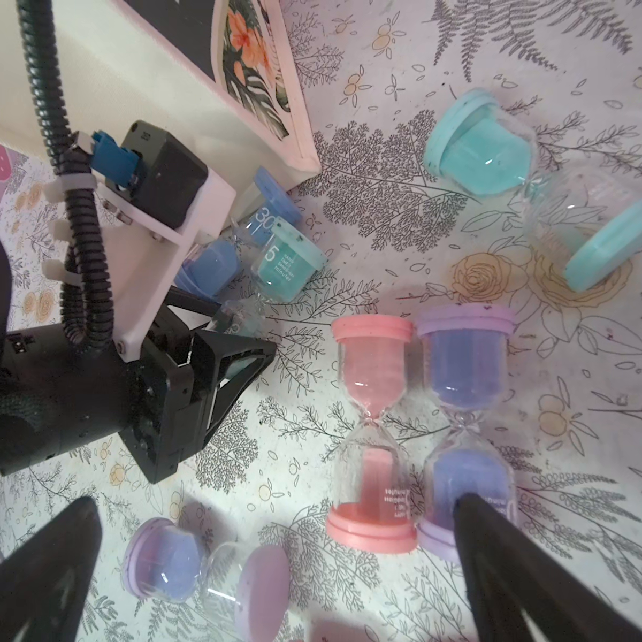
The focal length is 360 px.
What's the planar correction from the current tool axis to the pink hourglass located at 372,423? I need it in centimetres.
right 5.1 cm; down 4.5 cm
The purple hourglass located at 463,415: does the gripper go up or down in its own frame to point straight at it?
down
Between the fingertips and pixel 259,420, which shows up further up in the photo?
pixel 259,420
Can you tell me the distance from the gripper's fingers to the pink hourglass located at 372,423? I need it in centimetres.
about 10.7 cm
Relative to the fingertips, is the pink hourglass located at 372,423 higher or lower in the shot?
higher
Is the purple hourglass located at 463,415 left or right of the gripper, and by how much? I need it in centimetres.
right 8.9 cm
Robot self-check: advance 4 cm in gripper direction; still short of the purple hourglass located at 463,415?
yep
